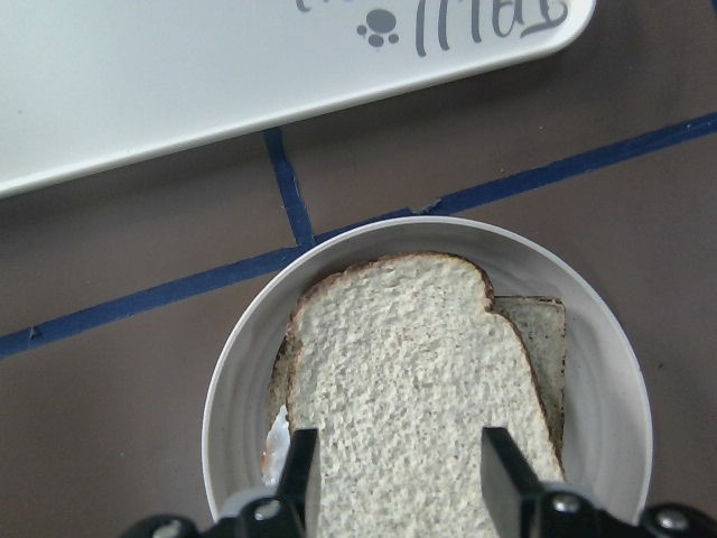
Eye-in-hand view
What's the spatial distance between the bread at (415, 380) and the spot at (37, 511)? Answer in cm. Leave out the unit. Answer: 19
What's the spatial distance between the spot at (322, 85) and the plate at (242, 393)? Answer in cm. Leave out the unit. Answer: 15
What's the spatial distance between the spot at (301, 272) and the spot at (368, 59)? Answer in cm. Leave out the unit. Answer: 11
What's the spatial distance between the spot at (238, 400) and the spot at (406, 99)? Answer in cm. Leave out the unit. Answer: 17
